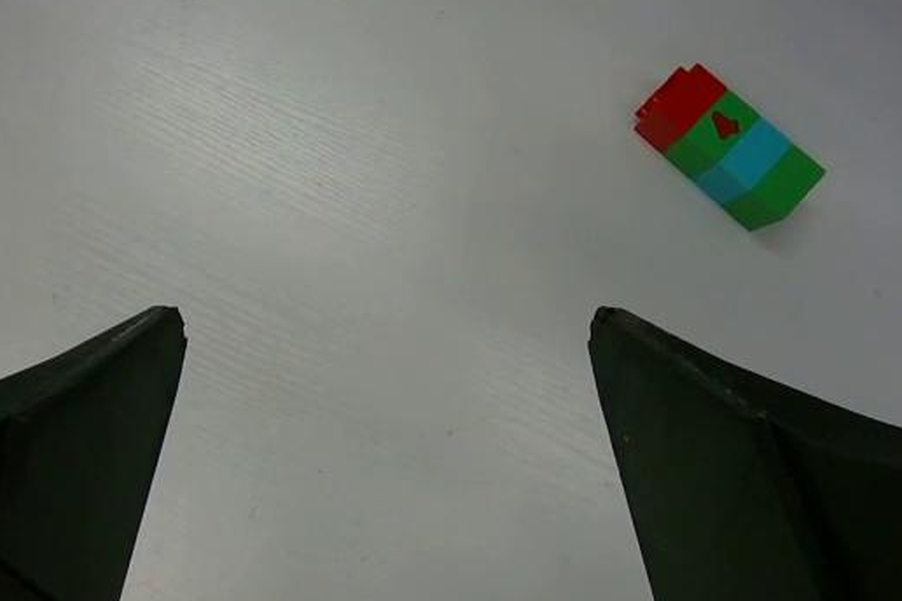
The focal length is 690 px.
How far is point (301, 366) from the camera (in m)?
0.331
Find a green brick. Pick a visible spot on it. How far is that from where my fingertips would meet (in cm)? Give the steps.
Where the fingertips would meet: pixel (382, 322), depth ~ 14.9 cm
Green brick: pixel (700, 149), depth ~ 31.5 cm
Ahead = object depth - fingertip depth = 31.5 - 14.9 = 16.6 cm
Right of the fingertips ~ 14.6 cm
Down from the fingertips ~ -5.6 cm
Total distance = sqrt(ahead**2 + right**2 + down**2) = sqrt(16.6**2 + 14.6**2 + (-5.6)**2) = 22.8 cm
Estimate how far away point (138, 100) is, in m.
0.359
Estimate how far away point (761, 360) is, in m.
0.324
